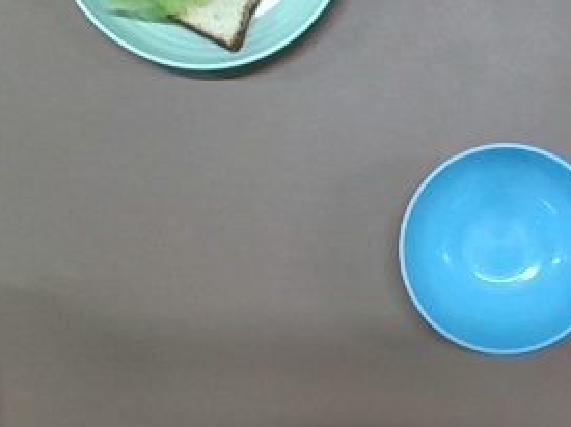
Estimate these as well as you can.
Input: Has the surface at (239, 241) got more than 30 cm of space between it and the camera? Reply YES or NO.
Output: YES
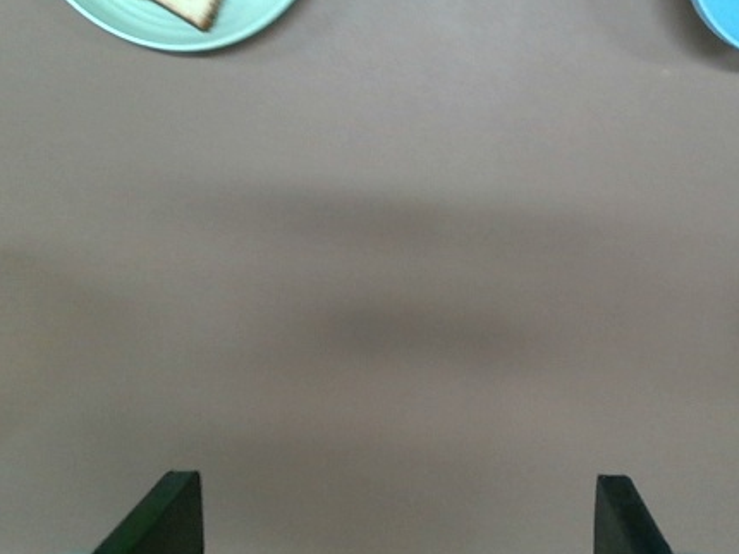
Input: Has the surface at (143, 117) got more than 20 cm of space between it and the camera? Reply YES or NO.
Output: YES
